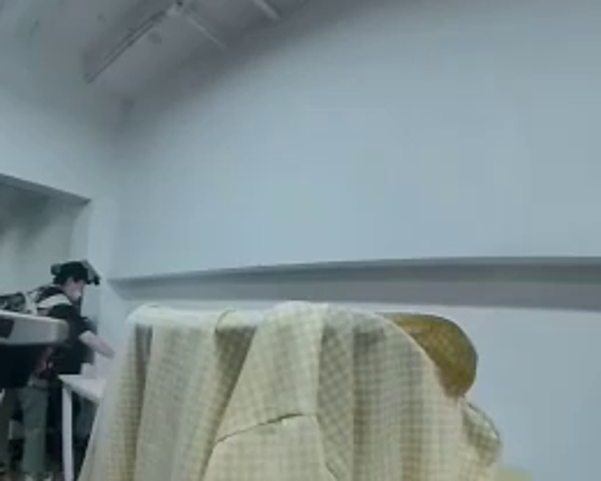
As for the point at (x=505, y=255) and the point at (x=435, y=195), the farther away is the point at (x=435, y=195).
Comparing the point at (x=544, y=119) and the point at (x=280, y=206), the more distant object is the point at (x=280, y=206).
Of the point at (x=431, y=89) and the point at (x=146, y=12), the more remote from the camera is the point at (x=146, y=12).
